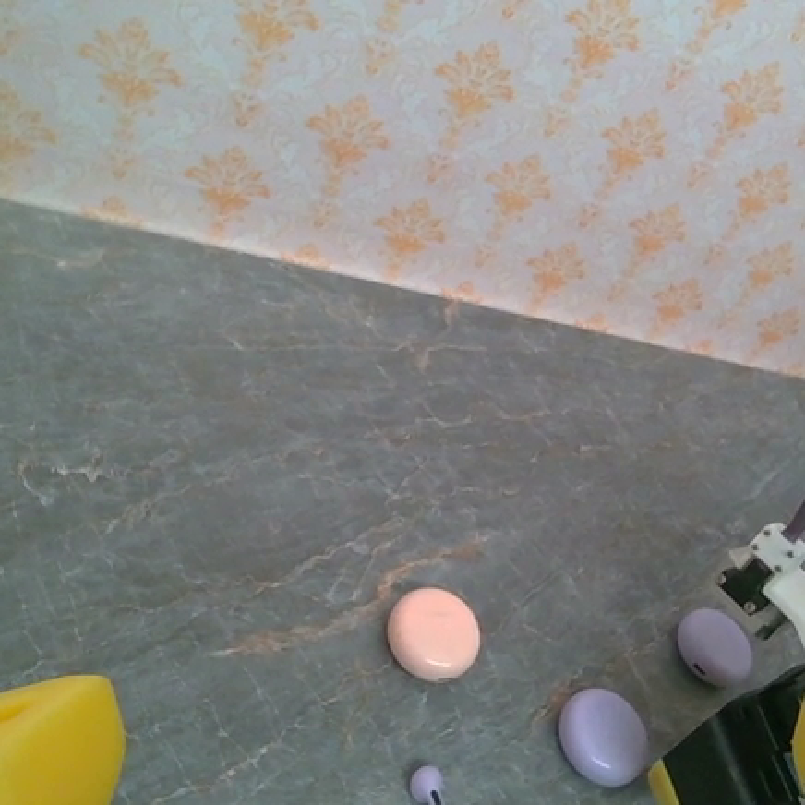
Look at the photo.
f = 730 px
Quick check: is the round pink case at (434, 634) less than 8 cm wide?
yes

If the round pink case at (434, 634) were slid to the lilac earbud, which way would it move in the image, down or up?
down

